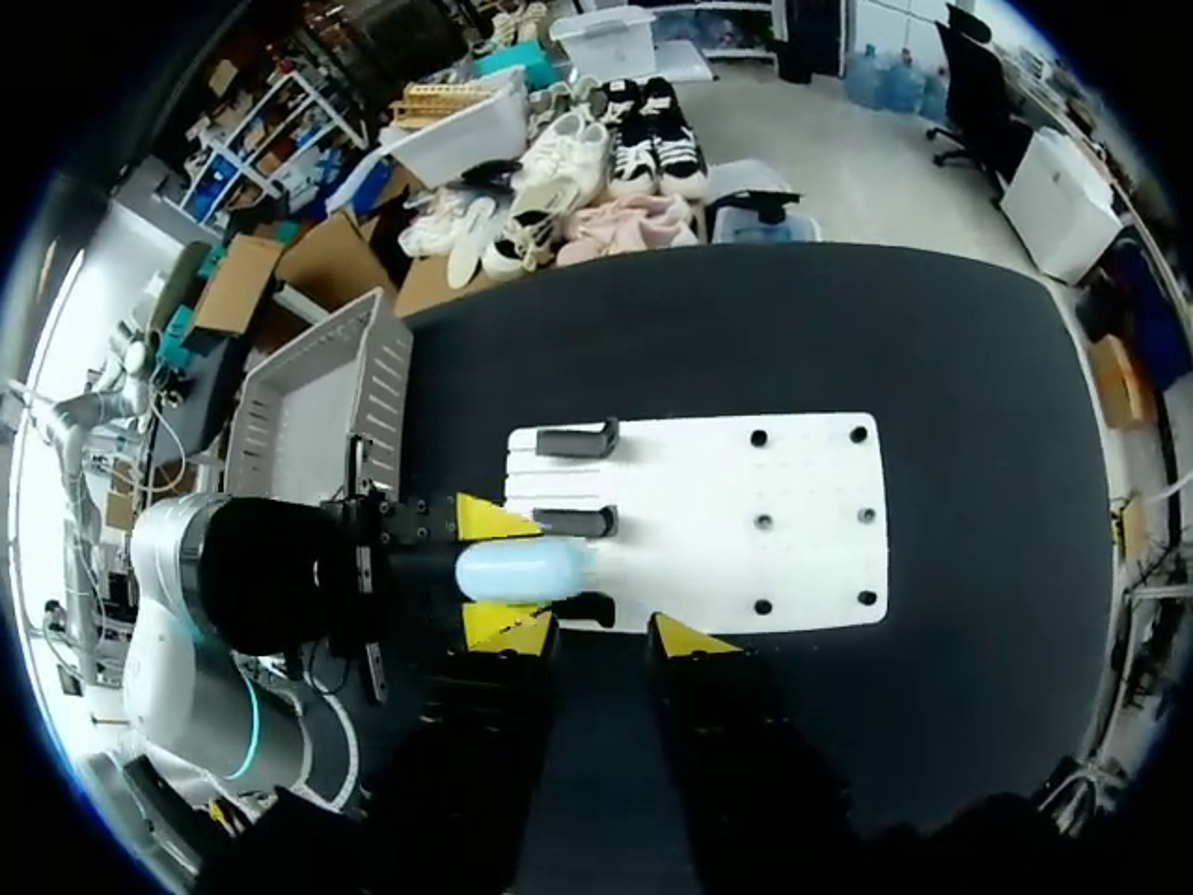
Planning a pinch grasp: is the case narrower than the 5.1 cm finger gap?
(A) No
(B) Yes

(B) Yes

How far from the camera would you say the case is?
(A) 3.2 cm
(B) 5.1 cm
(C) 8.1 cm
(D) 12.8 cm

(D) 12.8 cm

